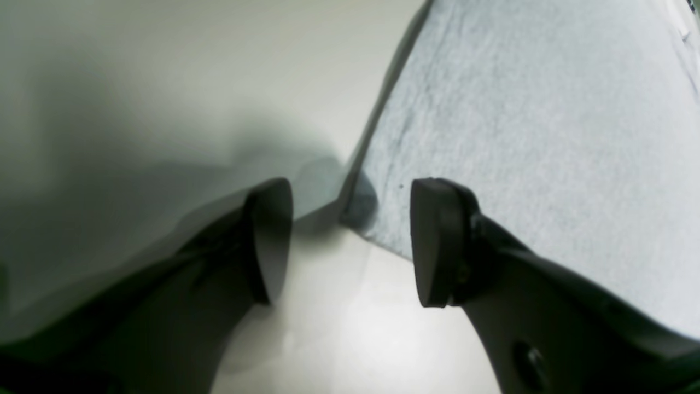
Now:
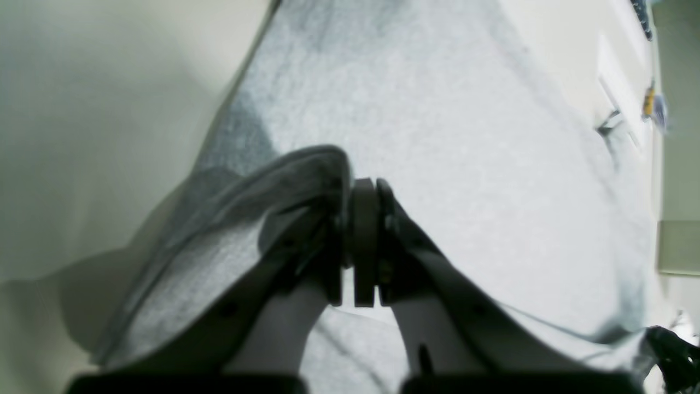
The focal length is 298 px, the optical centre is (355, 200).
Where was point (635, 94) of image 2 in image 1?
out of view
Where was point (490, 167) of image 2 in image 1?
[642, 17]
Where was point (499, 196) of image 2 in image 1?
[650, 45]
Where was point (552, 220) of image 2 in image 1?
[689, 91]
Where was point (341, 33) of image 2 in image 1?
out of view
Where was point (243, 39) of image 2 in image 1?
out of view
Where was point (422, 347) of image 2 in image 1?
on the gripper
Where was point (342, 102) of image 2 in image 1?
out of view
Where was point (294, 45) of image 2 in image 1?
out of view
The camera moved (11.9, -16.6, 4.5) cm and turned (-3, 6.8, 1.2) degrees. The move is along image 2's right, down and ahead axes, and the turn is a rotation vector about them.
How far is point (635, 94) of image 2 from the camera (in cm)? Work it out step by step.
Match in image 1: out of view, so can't triangulate
Depth: about 51.8 cm
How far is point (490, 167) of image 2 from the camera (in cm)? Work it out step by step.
Match in image 1: (642, 17)
Lens distortion: too large to triangulate
Depth: about 25.0 cm
